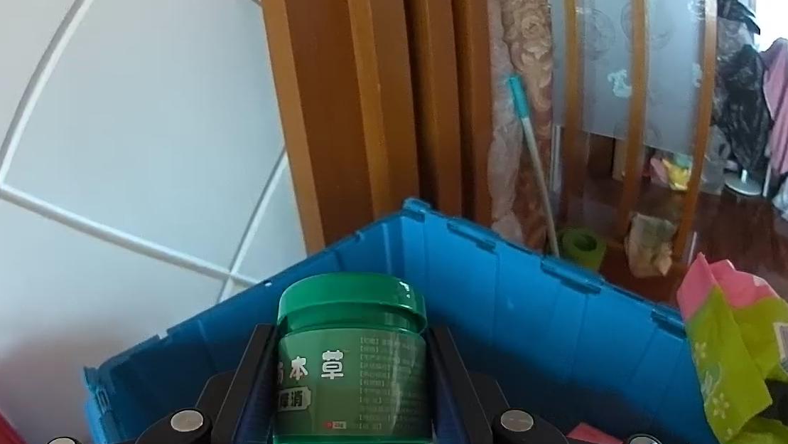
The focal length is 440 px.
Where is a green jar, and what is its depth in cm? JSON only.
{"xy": [352, 389], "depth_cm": 9.2}
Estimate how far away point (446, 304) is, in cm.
51.0
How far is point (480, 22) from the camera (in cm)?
82.4
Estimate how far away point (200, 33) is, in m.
0.58
